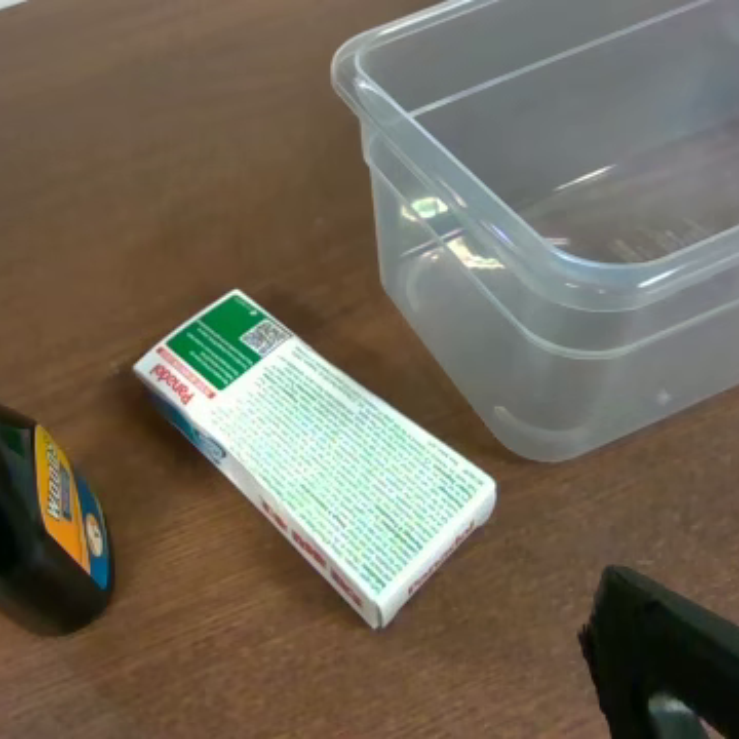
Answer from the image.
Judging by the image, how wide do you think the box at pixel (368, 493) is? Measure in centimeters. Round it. It's about 5 centimetres across.
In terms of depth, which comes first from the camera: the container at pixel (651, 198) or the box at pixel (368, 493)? The box sits closer.
